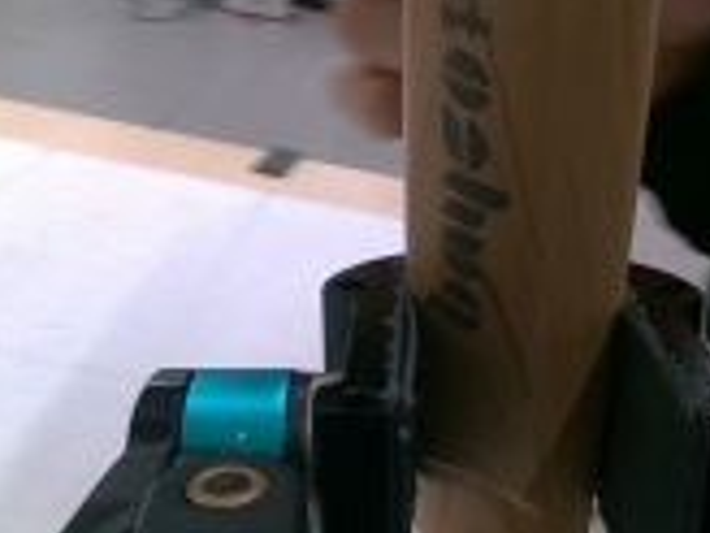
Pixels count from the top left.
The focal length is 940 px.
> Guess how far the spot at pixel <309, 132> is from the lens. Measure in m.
2.36 m
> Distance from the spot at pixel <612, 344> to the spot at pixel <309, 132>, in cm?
230 cm
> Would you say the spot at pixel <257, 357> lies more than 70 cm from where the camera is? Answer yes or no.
no
